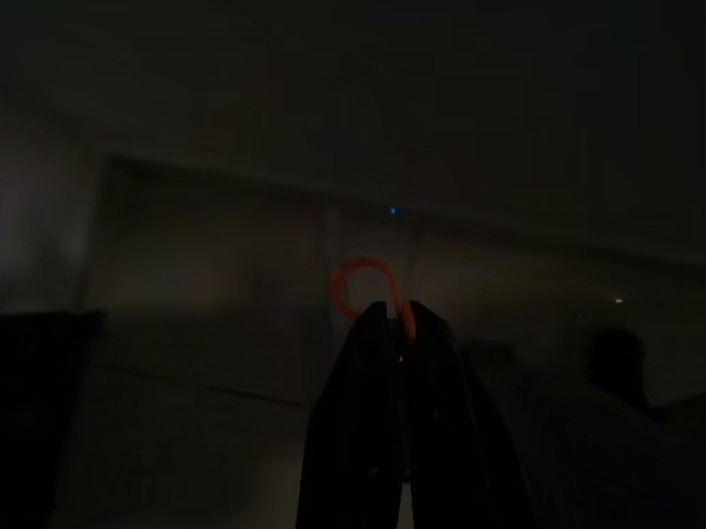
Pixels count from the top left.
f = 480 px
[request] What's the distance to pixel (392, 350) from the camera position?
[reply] 0.089 meters
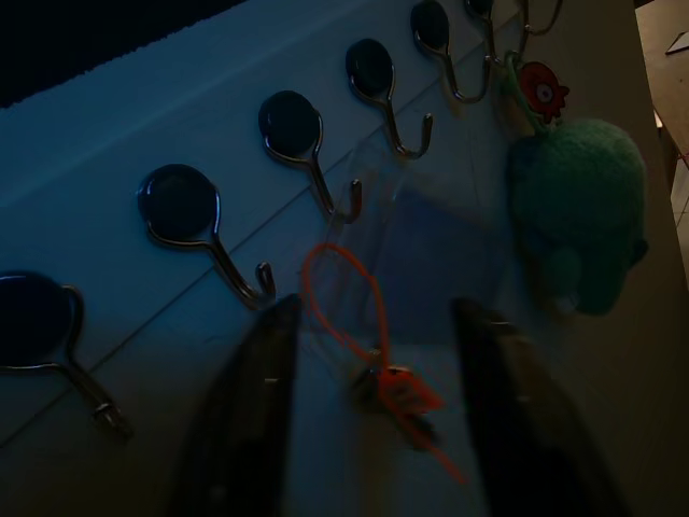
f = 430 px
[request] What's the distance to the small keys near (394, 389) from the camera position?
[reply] 0.138 meters
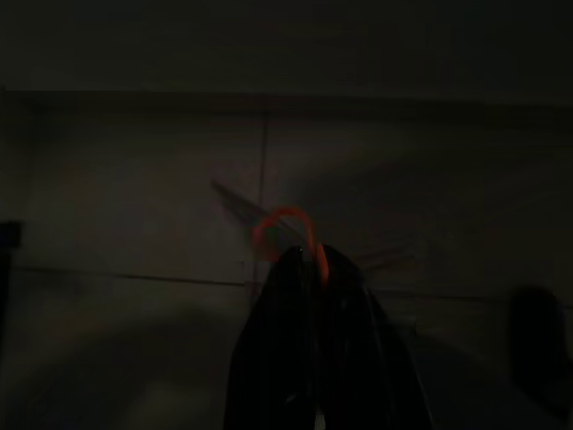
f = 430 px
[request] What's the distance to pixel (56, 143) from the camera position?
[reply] 0.713 meters
